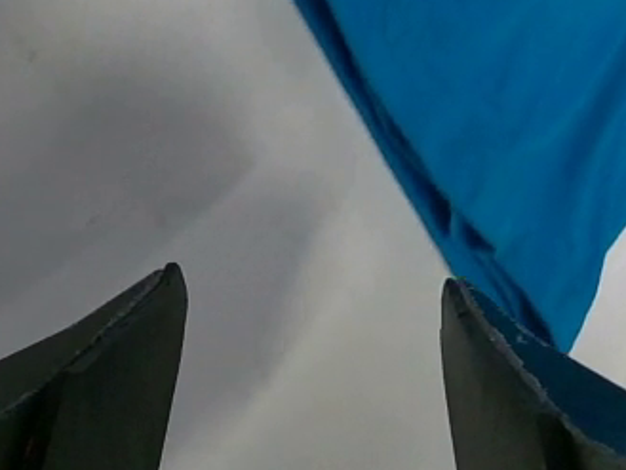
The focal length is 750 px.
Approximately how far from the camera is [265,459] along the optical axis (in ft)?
0.718

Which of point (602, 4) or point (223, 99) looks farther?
point (602, 4)

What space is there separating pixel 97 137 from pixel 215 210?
0.036 m

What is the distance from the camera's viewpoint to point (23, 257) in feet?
0.518

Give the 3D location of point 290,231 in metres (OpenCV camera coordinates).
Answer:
(-0.006, -0.001, 0.200)

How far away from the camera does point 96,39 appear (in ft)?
0.505

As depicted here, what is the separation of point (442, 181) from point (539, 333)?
96 millimetres

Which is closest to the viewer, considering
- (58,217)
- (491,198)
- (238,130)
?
(58,217)

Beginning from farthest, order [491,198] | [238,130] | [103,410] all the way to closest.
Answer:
[491,198] → [238,130] → [103,410]

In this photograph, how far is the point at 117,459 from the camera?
0.110m

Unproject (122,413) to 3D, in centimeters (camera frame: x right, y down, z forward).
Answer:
(-2.8, 2.6, 11.2)

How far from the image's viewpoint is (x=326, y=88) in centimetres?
19.4

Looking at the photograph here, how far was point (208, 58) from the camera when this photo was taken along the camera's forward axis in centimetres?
17.0

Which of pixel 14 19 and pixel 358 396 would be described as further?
pixel 358 396

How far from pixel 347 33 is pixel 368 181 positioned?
0.049 metres

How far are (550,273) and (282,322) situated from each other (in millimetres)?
113

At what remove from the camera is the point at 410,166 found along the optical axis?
0.693ft

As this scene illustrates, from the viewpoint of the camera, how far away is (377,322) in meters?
0.232

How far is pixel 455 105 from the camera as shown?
0.202 meters

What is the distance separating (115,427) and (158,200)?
0.074 metres

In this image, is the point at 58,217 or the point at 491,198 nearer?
the point at 58,217

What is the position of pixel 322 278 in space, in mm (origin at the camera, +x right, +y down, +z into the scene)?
(3, 12, 212)

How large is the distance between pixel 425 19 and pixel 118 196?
0.089 m
